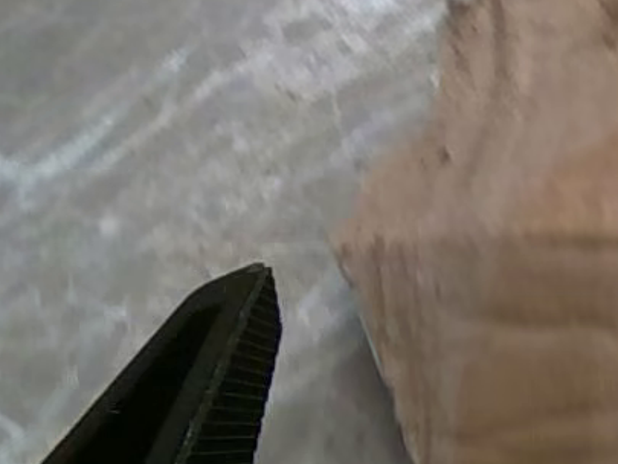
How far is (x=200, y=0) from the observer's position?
195mm

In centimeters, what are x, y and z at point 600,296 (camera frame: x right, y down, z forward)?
(4.0, 0.9, 13.0)

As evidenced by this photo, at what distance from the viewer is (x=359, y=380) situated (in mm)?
156

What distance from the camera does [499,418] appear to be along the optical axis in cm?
13.5

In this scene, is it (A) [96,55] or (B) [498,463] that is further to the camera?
(A) [96,55]

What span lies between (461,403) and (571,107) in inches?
1.84

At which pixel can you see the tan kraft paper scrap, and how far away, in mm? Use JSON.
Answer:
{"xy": [559, 299], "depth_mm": 132}

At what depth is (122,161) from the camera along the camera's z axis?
0.184m

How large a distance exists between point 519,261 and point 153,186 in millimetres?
73

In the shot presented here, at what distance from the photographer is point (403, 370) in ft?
0.461

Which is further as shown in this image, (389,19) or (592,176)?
(389,19)

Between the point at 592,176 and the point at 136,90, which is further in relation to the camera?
the point at 136,90

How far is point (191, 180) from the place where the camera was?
0.179 meters

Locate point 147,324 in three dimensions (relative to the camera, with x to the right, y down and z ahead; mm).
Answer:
(-25, 15, 169)

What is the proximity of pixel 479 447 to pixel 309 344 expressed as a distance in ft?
0.119

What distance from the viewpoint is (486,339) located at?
136 millimetres

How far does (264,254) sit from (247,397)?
0.055 m

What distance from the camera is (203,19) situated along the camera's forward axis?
19.3 centimetres
